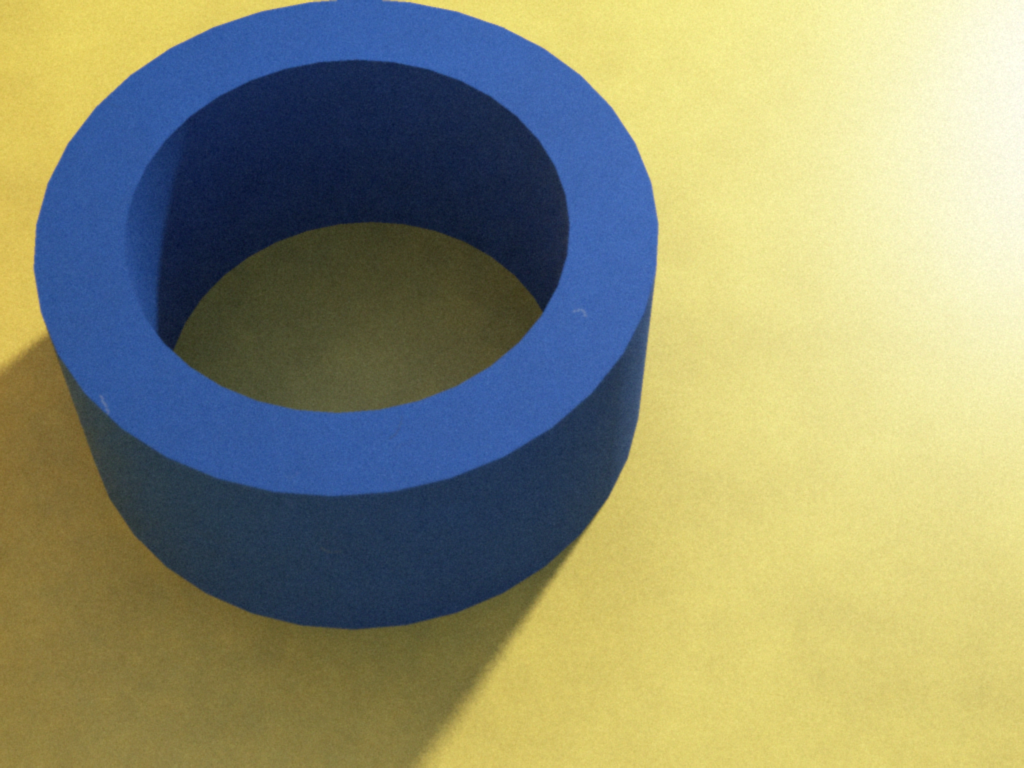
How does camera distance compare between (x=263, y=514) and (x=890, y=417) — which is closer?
(x=263, y=514)

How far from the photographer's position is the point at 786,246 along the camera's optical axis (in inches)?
14.79

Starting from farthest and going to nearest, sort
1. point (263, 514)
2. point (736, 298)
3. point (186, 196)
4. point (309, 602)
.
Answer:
point (736, 298) → point (186, 196) → point (309, 602) → point (263, 514)

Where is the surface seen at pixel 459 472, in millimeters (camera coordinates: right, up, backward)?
(-8, -14, -291)

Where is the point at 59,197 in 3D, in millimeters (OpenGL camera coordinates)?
(-78, 32, -320)

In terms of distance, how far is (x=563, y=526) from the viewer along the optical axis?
33.0 centimetres

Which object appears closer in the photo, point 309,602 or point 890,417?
point 309,602

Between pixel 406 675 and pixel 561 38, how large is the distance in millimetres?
154

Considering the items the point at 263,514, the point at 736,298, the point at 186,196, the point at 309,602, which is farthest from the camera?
the point at 736,298

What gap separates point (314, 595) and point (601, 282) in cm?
7.3

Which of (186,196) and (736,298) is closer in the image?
(186,196)

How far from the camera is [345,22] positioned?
0.34 m

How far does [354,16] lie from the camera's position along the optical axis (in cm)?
34.4

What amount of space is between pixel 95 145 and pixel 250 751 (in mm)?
109

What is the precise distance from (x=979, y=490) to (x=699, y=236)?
0.252 ft

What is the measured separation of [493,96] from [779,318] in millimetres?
76

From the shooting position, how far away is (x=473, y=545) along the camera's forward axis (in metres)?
0.31

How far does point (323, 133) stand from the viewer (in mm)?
354

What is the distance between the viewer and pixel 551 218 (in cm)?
33.8

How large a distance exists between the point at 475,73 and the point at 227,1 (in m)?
0.10

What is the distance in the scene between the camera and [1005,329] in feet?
1.20

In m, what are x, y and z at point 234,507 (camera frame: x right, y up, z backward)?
(-0.044, -0.020, -0.297)

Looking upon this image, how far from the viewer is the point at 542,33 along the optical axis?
407 millimetres
